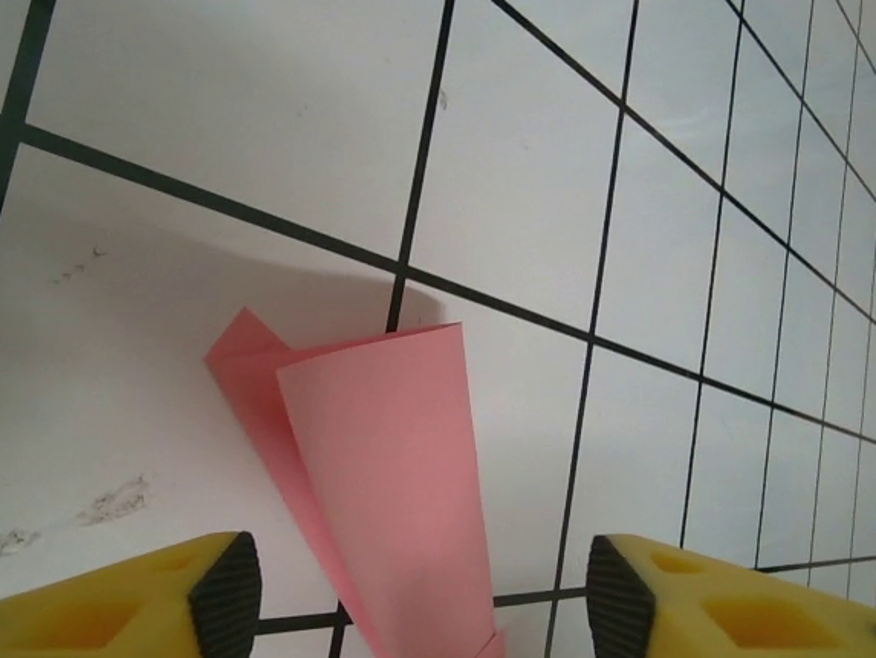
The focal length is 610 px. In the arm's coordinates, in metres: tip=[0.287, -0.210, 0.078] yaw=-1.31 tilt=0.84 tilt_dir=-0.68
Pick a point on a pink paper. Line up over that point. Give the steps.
Pink paper: pixel (358, 427)
Where the gripper would land: (229, 481)
Error right in the picture ≈ 0.031 m
Error up in the picture ≈ 0.011 m
Picture right, in the arm's axes = (cos(yaw), sin(yaw)) = (cos(-1.31), sin(-1.31)) = (0.258, -0.966)
Picture up, in the arm's axes = (-sin(yaw), cos(yaw)) = (0.966, 0.258)
Move = error right * picture right + error up * picture up = 0.031 * (0.258, -0.966) + 0.011 * (0.966, 0.258) = (0.019, -0.027) m
New position = tip + move = (0.287, -0.210) + (0.019, -0.027) = (0.306, -0.237) m
Length of the move = sqrt(0.019^2 + (-0.027)^2) = 0.033 m
Lined up to begin with (within 0.02 m)? 0.033 >= 0.02, so no
